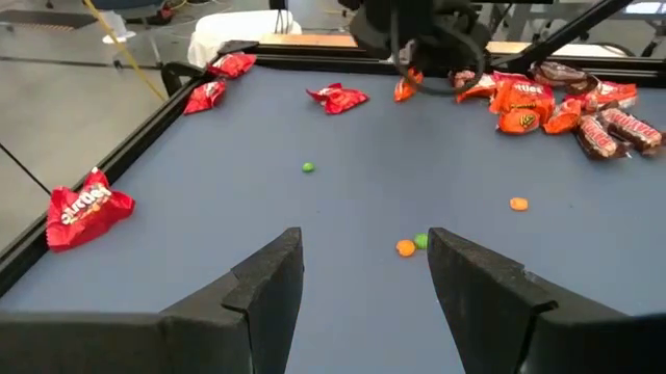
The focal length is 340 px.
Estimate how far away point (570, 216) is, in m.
0.331
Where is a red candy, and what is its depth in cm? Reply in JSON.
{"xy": [84, 212], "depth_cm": 32.4}
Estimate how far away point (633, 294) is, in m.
0.270
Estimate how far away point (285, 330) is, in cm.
8.4
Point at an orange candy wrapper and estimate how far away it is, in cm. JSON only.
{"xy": [403, 92], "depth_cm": 50.2}
